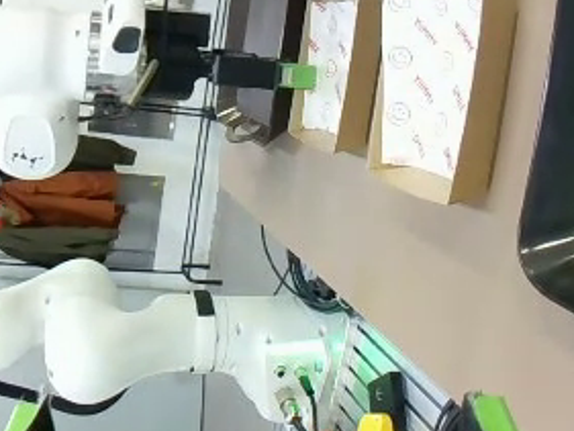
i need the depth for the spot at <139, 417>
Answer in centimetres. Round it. Its depth is about 472 cm.
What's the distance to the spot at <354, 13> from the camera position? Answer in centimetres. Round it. That's 63 cm.
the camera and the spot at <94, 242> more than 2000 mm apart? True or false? true
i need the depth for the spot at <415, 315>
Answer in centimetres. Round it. The depth is 55 cm.
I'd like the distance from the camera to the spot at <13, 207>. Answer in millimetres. Somewhere near 4162 mm.
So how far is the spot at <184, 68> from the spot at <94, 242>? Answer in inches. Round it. 151 in
